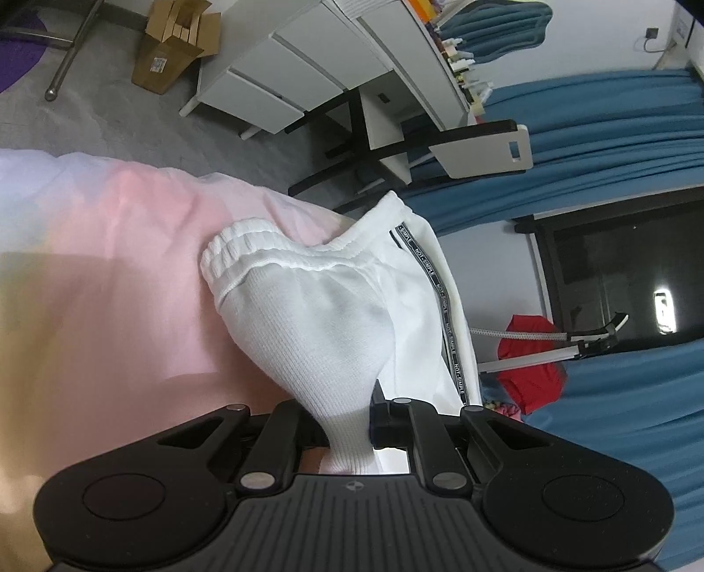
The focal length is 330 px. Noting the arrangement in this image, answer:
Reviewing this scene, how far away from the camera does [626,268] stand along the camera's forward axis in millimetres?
1317

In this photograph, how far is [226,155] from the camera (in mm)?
1072

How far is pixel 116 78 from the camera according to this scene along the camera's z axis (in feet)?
2.22

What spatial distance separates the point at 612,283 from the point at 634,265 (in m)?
0.18

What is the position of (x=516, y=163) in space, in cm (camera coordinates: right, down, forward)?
(64.3, -55.8, 109.6)

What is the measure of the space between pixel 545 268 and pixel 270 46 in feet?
5.24

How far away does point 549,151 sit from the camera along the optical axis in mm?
1352

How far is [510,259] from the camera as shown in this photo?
1586 mm

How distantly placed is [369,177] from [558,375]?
1449 millimetres

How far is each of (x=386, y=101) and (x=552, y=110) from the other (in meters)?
0.92

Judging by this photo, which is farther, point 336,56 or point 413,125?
point 413,125

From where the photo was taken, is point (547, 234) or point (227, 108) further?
point (547, 234)

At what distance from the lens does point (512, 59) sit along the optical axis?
1.13m

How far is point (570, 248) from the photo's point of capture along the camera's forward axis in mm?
1500

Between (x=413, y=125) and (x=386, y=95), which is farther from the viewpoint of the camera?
(x=413, y=125)

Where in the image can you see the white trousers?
[334, 300]

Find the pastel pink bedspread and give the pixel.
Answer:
[110, 264]

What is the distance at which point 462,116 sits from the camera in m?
1.16

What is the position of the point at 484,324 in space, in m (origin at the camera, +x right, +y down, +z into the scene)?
(0.699, 0.099, 1.652)
